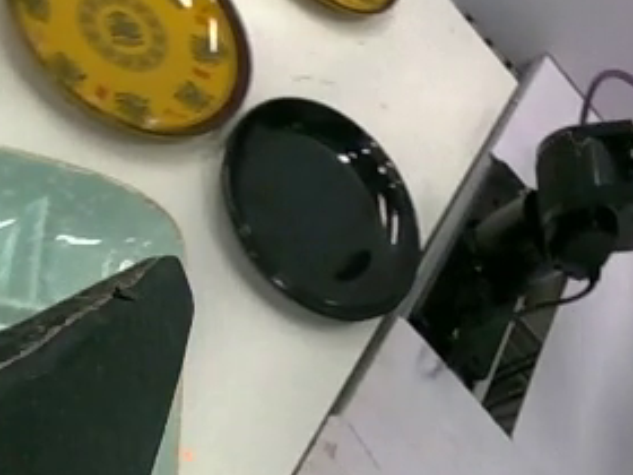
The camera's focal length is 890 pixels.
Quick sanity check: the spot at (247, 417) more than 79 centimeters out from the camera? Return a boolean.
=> false
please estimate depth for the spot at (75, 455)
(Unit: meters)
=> 0.117 meters
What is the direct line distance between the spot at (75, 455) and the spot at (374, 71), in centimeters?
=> 57.9 centimeters
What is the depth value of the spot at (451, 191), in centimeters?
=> 67.2 centimeters
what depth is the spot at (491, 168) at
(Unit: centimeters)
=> 70.4 centimeters
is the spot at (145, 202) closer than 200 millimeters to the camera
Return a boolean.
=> false
